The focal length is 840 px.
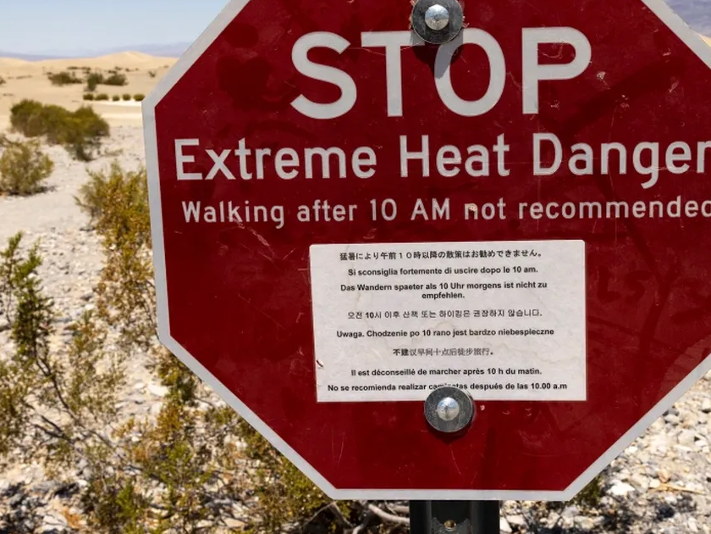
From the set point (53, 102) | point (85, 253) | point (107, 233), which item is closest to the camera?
point (107, 233)

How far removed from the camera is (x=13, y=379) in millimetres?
3786

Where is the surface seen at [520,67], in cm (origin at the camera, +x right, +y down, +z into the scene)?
(24, -30, 122)

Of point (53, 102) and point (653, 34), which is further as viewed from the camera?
point (53, 102)

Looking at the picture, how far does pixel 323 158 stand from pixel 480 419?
1.54 feet

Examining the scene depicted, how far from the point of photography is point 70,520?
3.86 meters

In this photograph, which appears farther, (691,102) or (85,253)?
(85,253)

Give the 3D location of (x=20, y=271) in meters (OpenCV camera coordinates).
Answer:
(-1.38, 0.01, 3.63)

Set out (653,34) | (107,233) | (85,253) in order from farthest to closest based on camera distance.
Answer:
1. (85,253)
2. (107,233)
3. (653,34)

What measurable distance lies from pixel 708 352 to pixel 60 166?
16755 mm

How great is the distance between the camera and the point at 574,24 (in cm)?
120

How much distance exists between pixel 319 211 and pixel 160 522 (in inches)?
79.5

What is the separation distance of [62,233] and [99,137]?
10.7 m

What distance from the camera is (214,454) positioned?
3.62 m

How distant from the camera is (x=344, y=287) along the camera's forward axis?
131 centimetres

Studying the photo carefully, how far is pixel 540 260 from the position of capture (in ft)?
4.12

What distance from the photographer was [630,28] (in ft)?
3.90

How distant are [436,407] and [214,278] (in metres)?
0.40

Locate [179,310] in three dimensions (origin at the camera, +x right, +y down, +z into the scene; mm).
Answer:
(-276, 67, 1367)

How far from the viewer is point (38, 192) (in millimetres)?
13472

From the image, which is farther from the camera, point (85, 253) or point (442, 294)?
point (85, 253)

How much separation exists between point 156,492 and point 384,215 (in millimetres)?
2958

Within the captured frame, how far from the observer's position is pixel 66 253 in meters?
8.43
